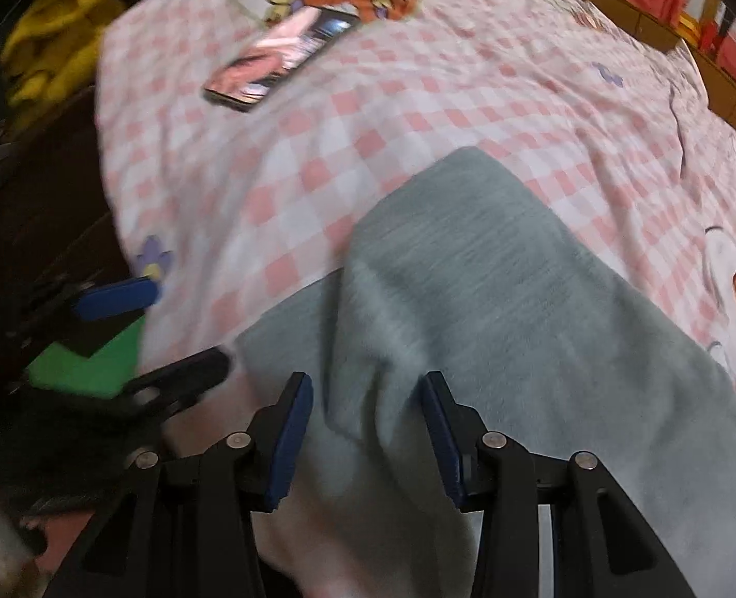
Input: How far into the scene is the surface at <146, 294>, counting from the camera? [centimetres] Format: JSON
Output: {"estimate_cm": 15.5}
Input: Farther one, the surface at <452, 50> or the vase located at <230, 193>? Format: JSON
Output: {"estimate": null}
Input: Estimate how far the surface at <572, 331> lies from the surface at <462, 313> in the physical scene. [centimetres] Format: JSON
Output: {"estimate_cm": 4.8}
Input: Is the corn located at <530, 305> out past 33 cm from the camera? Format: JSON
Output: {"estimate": null}
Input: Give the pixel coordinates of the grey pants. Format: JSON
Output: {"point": [498, 303]}
